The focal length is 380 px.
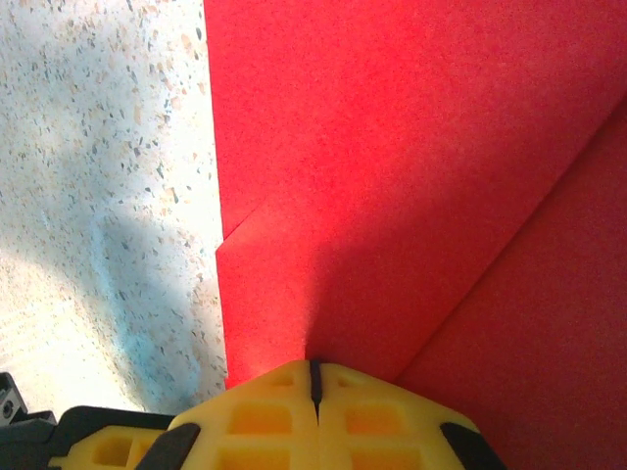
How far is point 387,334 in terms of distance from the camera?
0.249ft

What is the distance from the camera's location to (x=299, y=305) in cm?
8.9

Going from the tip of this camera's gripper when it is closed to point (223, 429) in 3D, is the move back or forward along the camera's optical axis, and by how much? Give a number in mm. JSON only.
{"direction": "back", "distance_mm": 32}

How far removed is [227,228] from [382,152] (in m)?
0.05

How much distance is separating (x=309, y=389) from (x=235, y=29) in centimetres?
7.3

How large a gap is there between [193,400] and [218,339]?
1.64 inches

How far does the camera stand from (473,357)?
6.7 centimetres

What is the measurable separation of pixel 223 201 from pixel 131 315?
89 mm

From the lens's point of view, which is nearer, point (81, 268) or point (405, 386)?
point (405, 386)

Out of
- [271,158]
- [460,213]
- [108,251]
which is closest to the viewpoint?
[460,213]

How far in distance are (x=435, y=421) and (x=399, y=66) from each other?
57 mm

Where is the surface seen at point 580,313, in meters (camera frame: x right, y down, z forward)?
(0.038, 0.011, 0.055)

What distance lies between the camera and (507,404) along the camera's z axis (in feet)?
0.21

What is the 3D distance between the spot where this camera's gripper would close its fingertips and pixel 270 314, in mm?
20

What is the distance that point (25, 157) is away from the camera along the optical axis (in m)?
0.18

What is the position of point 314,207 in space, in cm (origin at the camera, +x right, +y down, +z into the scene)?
(0.0, -0.6, 7.7)

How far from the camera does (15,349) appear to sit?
343 millimetres

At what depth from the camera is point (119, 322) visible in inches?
6.54

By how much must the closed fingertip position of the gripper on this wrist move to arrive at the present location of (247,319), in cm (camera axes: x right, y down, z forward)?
(-2.0, -1.3, 1.0)

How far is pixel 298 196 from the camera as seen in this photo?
0.260 feet

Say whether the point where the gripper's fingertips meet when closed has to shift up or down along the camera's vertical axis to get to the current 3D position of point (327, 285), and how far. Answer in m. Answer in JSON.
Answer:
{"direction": "up", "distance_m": 0.025}

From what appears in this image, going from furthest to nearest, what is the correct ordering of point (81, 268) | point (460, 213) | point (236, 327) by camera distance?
point (81, 268) → point (236, 327) → point (460, 213)

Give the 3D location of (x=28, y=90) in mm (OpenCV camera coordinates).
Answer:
(-116, -60, 154)

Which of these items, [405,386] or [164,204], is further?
[164,204]

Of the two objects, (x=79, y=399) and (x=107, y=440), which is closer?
(x=107, y=440)

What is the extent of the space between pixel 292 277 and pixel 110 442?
0.09 meters

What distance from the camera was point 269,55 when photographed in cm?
7.3
